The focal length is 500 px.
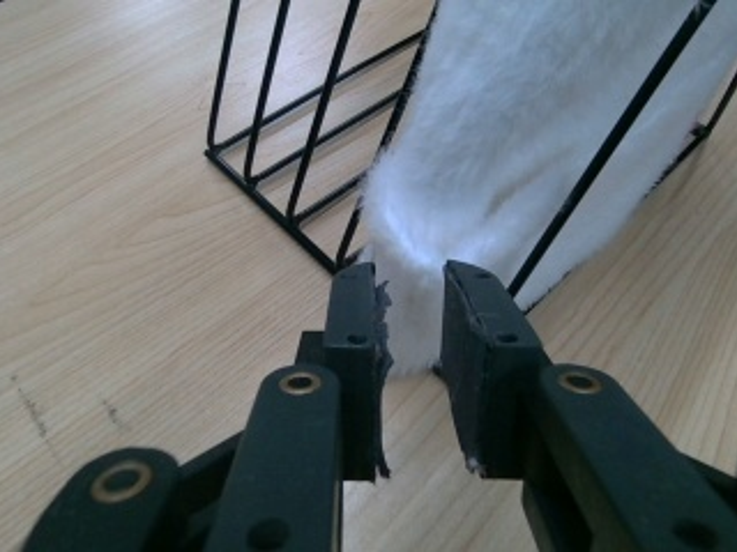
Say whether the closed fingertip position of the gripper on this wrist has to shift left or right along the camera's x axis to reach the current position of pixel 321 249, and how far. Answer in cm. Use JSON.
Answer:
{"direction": "left", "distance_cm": 2.8}

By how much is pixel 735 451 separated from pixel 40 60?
0.379 metres

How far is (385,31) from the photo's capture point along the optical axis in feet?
0.983

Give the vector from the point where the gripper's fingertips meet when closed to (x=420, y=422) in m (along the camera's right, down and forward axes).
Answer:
(0.009, 0.043, 0.057)

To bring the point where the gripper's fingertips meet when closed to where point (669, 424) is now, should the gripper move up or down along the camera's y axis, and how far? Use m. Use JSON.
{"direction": "down", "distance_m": 0.044}

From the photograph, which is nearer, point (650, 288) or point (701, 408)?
point (701, 408)

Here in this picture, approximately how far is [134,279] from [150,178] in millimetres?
57

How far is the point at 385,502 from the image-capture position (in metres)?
0.156

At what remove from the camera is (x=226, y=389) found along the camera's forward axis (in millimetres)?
175

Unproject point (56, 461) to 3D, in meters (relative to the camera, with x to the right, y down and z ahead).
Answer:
(-0.103, 0.061, 0.161)

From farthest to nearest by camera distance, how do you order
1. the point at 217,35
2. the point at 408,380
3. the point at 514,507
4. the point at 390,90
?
the point at 217,35
the point at 390,90
the point at 408,380
the point at 514,507

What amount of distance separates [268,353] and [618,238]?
153 millimetres

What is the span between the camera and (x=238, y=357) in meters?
0.182

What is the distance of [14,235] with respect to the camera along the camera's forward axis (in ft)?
0.696

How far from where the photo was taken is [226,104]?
26.1 cm

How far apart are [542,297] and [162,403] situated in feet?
0.476

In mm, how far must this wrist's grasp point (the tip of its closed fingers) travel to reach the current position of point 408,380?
72

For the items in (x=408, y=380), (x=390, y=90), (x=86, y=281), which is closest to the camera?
(x=408, y=380)

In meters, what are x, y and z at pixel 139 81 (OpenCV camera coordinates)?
(-0.127, -0.108, 0.272)

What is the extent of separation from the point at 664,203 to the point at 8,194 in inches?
11.78

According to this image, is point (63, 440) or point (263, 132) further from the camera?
point (263, 132)

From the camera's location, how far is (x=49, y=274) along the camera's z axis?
0.201 meters

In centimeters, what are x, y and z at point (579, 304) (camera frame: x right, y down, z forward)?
(8.2, 1.1, 19.5)

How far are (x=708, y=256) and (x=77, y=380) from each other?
0.252 meters

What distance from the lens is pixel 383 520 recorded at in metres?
0.153

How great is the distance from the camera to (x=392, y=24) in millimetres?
304

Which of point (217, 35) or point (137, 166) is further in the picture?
point (217, 35)
